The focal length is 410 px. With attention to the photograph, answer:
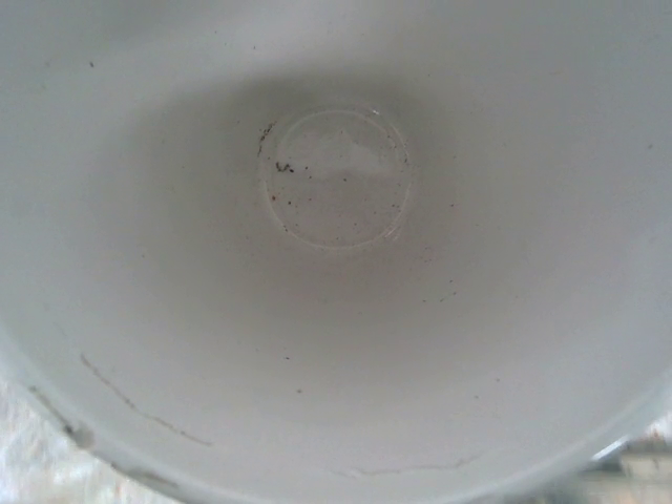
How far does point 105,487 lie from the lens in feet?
0.671

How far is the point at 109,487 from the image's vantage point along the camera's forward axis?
20.5cm

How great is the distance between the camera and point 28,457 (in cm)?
20.2

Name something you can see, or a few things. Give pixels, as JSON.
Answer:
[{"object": "cup", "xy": [336, 252]}]

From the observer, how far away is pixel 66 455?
8.04 inches

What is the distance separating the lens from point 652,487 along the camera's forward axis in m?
0.240
